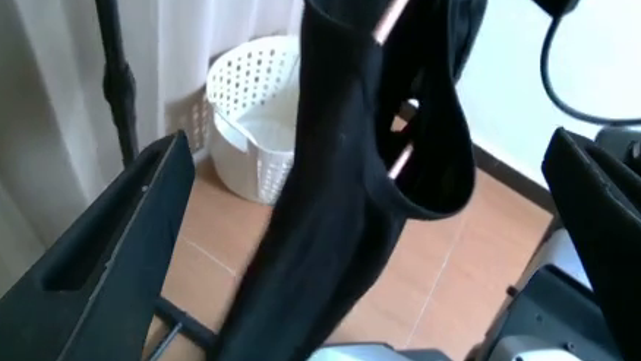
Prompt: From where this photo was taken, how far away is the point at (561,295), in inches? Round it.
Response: 18 inches

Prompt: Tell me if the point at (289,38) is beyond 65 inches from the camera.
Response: no

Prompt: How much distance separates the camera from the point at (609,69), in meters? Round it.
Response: 1.25 meters

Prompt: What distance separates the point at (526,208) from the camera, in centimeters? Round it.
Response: 165 centimeters

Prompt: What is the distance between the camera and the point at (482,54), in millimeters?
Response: 1431 millimeters

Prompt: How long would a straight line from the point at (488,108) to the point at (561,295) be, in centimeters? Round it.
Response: 119 centimeters

